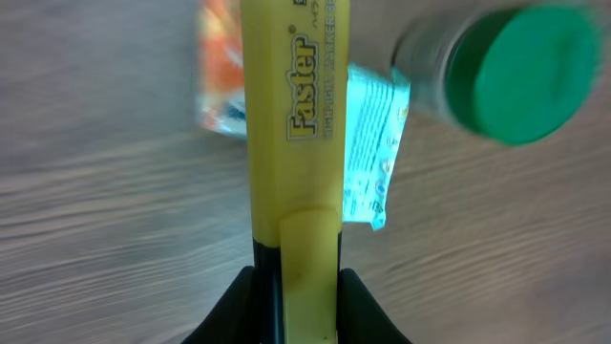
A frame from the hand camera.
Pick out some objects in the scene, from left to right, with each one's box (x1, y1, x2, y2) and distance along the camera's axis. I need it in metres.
orange snack packet: [198, 0, 246, 137], 0.197 m
light blue packet: [343, 65, 411, 230], 0.190 m
jar with green lid: [393, 4, 602, 145], 0.143 m

